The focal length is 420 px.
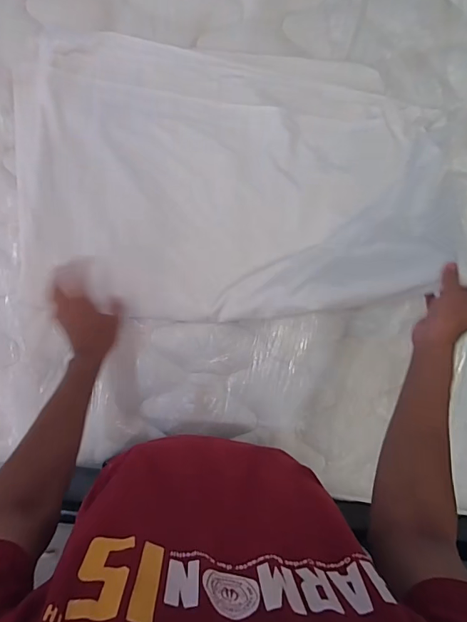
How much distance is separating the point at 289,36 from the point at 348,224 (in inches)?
14.09

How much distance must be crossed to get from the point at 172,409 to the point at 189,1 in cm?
71.4

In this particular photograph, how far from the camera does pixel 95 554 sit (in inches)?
11.78

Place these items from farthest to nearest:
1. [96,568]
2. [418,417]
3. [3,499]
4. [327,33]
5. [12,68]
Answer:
[327,33], [12,68], [418,417], [3,499], [96,568]

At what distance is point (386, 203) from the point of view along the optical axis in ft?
2.487

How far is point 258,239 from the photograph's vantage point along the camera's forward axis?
2.492 ft

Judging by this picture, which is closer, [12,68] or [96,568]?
[96,568]

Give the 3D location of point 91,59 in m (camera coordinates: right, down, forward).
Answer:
(-0.235, -0.415, 0.710)

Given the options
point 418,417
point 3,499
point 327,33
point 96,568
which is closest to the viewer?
point 96,568

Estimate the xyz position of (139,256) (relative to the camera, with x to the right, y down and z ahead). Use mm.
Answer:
(-166, -96, 744)

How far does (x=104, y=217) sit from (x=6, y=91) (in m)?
0.260

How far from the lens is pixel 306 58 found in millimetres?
769

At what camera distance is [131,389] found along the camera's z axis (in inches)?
28.90

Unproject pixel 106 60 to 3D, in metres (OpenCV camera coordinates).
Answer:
(-0.210, -0.413, 0.710)

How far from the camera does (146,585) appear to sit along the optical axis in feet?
0.905

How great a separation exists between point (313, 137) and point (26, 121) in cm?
49.0

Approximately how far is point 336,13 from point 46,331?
30.20 inches

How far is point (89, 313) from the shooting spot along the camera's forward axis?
2.033ft

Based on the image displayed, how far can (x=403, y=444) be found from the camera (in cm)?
49.9

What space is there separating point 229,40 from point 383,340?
24.15 inches

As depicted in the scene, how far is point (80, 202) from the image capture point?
2.344ft

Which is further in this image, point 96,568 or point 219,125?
point 219,125

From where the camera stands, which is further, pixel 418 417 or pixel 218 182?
pixel 218 182
